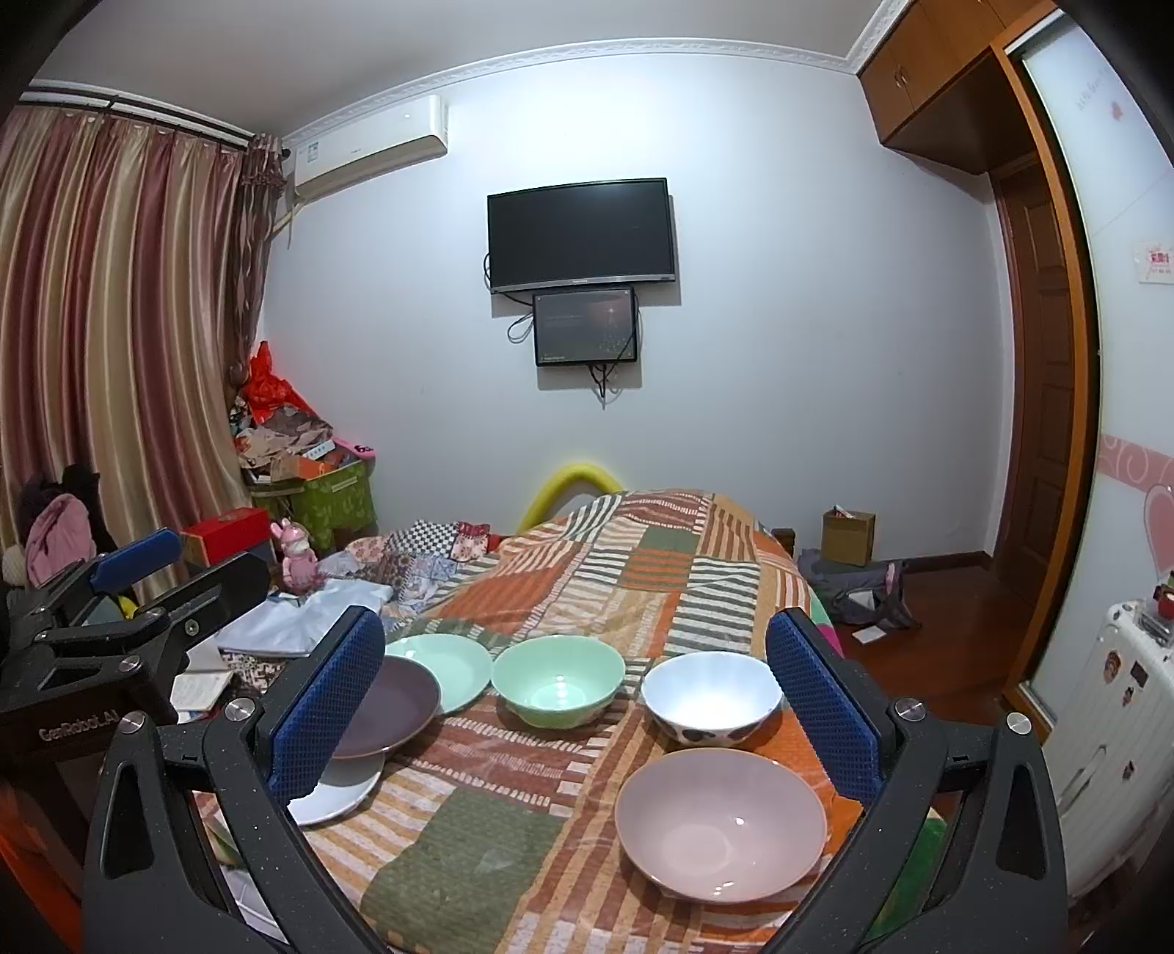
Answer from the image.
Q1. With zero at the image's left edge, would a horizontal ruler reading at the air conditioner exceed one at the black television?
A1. no

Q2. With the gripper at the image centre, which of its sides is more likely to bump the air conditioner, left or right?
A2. left

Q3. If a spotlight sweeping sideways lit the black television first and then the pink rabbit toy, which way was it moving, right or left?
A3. left

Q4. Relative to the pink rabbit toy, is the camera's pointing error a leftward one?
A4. no

